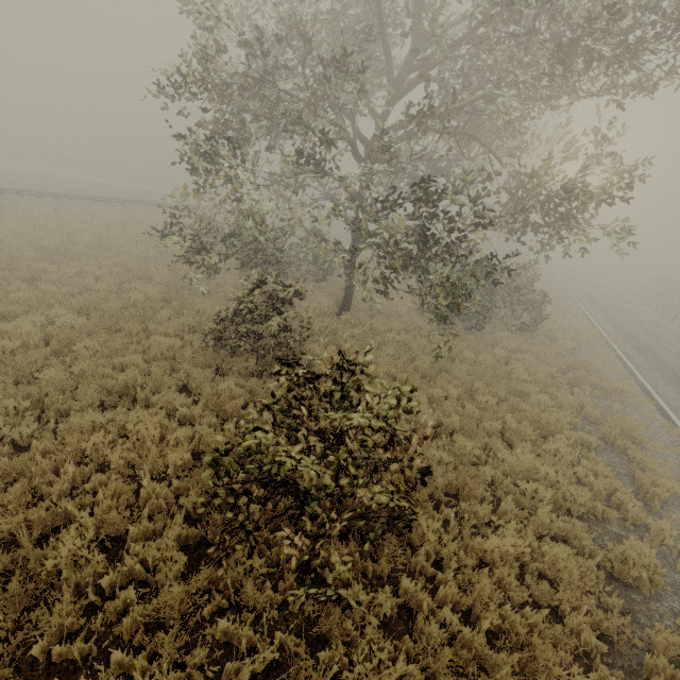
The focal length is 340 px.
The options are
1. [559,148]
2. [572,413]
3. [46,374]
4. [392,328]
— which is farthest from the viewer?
[559,148]

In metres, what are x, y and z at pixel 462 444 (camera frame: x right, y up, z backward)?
(2.73, -2.33, -7.55)

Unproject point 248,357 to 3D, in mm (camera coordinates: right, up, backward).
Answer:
(-2581, -492, -9547)

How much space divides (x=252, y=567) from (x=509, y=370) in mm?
11802

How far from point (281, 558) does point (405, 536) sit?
84.8 inches

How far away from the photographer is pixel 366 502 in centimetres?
421

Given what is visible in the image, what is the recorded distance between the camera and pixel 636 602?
214 inches

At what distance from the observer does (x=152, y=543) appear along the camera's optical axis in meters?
4.66

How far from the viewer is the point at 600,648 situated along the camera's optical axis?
470 centimetres

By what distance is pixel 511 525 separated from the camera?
5918 mm

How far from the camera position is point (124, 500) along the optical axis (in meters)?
5.19

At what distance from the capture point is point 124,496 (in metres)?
5.41

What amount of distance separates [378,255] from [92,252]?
1380 centimetres

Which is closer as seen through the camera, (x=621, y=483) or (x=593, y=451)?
(x=621, y=483)

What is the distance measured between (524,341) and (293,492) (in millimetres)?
14421

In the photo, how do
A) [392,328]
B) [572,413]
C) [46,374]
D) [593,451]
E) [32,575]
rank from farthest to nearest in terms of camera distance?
[392,328]
[572,413]
[593,451]
[46,374]
[32,575]

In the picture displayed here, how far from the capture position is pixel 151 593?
441 cm

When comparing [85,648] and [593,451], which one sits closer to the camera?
[85,648]

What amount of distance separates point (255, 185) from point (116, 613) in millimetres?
8316

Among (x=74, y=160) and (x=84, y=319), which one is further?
(x=74, y=160)

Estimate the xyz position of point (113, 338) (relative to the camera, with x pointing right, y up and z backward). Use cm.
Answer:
(-620, 4, -930)

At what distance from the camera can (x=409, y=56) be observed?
451 inches

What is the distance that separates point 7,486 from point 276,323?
18.2 ft
